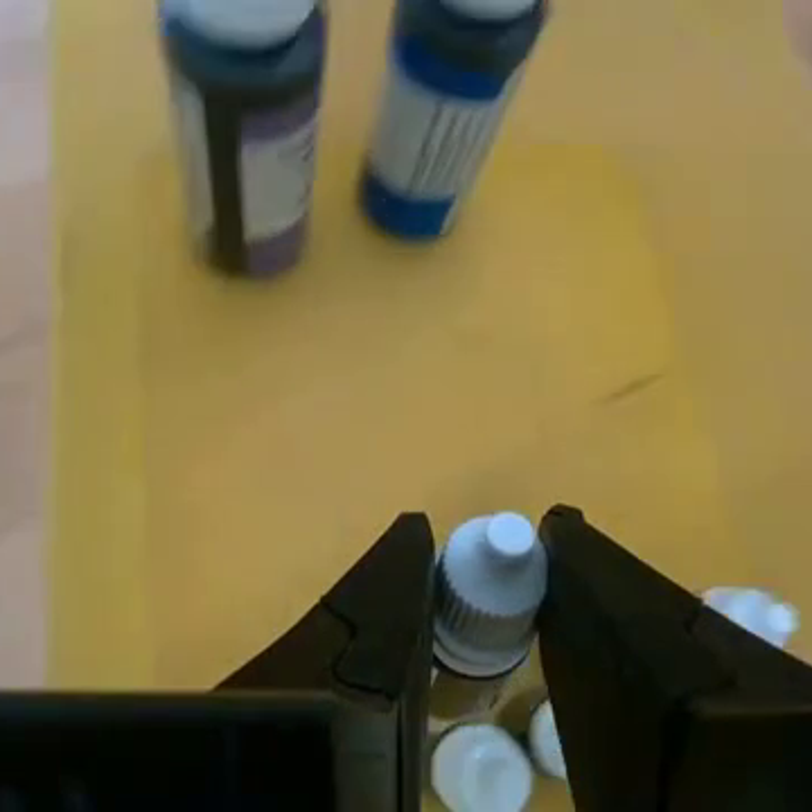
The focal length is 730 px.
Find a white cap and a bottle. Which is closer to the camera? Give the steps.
White cap: pixel (492, 555), depth ≈ 9.1 cm
Bottle: pixel (242, 43), depth ≈ 13.8 cm
Depths: 9.1 < 13.8
Closer to the camera: white cap
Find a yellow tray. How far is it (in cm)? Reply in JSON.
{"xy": [639, 357], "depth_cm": 23.3}
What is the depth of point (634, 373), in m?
0.231
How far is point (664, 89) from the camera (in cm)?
28.1
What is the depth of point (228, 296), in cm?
21.3
